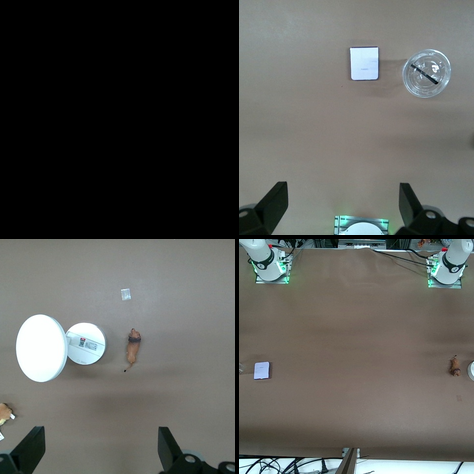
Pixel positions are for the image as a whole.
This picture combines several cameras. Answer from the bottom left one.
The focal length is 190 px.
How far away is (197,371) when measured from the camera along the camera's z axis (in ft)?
1.849

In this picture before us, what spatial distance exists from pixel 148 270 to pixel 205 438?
1.722 ft

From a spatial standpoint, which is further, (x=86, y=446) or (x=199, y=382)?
(x=86, y=446)

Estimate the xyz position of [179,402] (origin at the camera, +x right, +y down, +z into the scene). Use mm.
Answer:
(186, 139, 579)

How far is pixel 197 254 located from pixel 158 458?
61.2 centimetres

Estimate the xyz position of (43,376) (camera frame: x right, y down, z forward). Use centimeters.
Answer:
(-12.8, 3.4, 32.7)

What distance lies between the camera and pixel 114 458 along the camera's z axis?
0.616 metres

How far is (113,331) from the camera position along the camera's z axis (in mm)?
559

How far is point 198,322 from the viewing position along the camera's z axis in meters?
0.544

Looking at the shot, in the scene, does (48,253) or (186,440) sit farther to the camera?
(186,440)

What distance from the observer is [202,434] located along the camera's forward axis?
590mm

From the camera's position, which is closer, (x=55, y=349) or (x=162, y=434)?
(x=162, y=434)

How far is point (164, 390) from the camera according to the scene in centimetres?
57.6

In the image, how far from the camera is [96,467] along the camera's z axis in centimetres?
62.4

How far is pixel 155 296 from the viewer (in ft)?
1.769

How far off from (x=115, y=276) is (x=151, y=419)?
43.6 cm

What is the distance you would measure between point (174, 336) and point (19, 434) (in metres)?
0.583

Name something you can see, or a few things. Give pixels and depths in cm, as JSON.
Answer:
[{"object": "lion statue", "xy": [133, 348], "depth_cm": 50.6}, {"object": "white round-based stand", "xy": [85, 343], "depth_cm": 53.9}]
